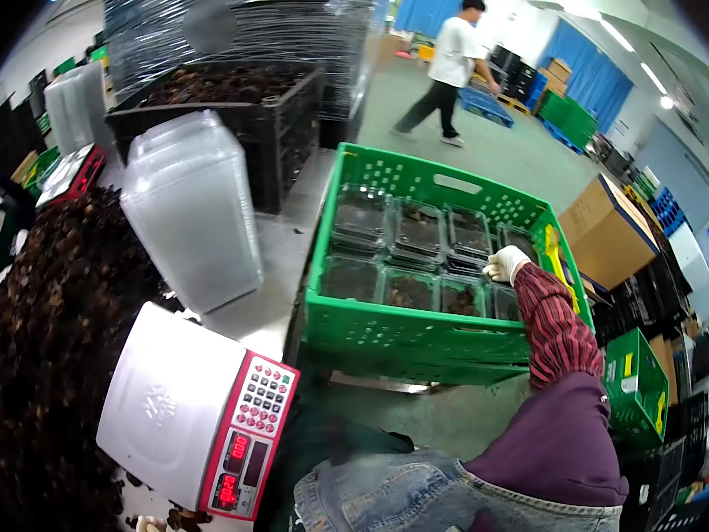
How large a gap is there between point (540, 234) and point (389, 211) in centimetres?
47.5

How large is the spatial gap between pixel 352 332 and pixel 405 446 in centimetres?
24.7

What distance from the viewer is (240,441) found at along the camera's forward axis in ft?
1.092

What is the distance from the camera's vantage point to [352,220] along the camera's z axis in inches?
23.63

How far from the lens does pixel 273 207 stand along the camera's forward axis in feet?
2.085

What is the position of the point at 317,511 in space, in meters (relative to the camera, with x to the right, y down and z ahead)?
(-0.040, 0.251, 0.192)

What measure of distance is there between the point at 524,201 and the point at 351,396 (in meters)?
1.096

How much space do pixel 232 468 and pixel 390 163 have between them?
27.52 inches

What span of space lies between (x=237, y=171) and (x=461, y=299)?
1.791 ft

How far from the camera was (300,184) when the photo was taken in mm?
748

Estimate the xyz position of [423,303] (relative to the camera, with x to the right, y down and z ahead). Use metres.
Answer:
(0.153, 0.083, 0.584)

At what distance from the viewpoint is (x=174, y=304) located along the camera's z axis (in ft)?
1.626

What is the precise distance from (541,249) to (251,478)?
883 millimetres

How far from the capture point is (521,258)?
0.443 metres

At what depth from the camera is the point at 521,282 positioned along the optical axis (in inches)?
16.41

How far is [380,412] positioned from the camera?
115.3cm

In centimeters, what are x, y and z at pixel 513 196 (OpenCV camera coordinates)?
(44.2, -20.2, 65.3)

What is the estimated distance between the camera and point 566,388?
0.729 feet
